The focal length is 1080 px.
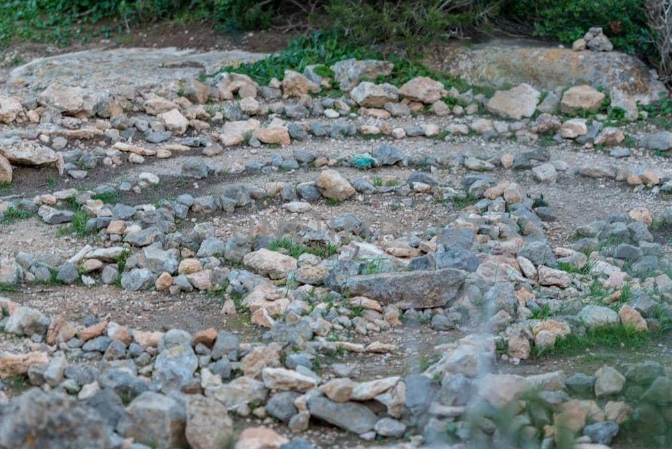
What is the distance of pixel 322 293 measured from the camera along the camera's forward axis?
5.22m

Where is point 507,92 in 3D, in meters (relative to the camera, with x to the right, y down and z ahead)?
(1.34, -1.03, 8.39)

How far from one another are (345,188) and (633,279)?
2008 mm

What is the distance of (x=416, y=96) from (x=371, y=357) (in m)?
4.10

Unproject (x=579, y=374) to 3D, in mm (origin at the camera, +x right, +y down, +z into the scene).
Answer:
(957, 590, 4195)

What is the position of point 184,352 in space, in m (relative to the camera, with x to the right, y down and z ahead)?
(-0.61, 0.51, 4.35)

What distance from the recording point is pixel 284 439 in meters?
3.65

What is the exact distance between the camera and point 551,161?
293 inches

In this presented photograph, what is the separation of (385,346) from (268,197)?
2.22m

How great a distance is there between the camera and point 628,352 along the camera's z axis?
4.63m

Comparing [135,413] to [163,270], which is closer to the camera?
[135,413]

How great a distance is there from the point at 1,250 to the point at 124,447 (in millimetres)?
2703

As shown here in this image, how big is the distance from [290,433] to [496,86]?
5.24 meters

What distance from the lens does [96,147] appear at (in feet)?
24.5

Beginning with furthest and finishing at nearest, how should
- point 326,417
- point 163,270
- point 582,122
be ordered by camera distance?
point 582,122 → point 163,270 → point 326,417

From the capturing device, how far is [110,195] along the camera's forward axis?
21.8 ft

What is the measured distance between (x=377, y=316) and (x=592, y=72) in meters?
4.28

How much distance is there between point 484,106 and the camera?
8396 millimetres

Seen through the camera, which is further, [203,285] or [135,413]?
[203,285]

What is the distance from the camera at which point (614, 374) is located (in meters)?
4.08

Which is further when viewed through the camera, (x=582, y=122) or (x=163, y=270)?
(x=582, y=122)

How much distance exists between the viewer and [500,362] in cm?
453

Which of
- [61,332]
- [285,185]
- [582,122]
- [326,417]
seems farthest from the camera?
[582,122]
